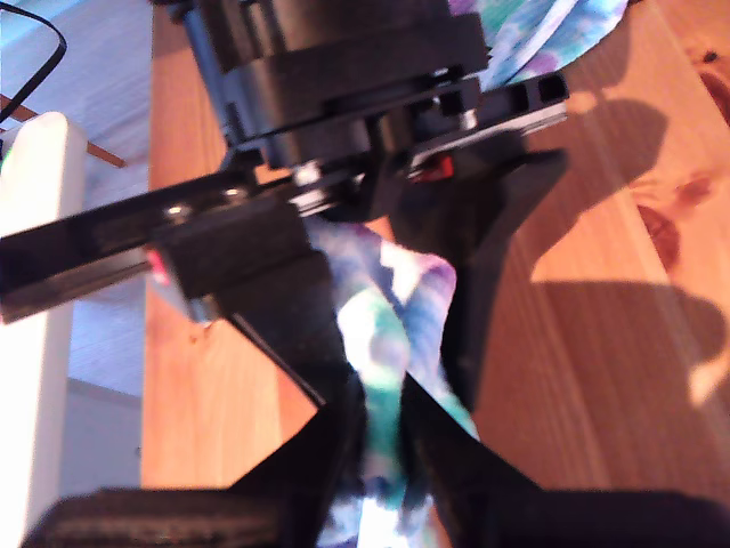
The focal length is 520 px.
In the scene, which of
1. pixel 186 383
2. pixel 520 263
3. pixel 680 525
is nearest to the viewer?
pixel 680 525

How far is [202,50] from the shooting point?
120 millimetres

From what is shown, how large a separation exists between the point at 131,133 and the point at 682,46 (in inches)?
66.56

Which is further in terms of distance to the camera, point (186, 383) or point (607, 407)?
point (186, 383)

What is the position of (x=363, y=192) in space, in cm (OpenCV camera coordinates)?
(-0.2, -2.1, 13.1)

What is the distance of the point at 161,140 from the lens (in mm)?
372

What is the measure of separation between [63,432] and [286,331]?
283mm

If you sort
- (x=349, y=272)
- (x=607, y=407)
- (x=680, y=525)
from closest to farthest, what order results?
(x=680, y=525)
(x=349, y=272)
(x=607, y=407)

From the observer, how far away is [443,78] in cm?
12.5

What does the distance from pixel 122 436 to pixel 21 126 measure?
276 millimetres

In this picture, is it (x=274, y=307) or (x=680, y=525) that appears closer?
(x=680, y=525)

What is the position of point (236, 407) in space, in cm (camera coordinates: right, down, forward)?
(-7.1, 7.0, 27.3)

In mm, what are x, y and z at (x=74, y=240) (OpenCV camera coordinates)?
(-62, -7, 110)

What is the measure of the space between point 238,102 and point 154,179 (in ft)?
0.907

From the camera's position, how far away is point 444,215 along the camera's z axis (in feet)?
0.511

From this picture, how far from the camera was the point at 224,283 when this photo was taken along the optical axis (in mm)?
105

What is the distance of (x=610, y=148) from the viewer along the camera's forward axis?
0.801 ft

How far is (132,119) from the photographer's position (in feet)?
5.444

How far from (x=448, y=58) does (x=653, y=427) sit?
0.162 metres

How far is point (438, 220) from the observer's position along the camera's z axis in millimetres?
159

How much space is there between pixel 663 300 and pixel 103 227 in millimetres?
205

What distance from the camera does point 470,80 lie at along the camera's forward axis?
5.02 inches

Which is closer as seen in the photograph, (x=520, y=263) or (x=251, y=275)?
(x=251, y=275)
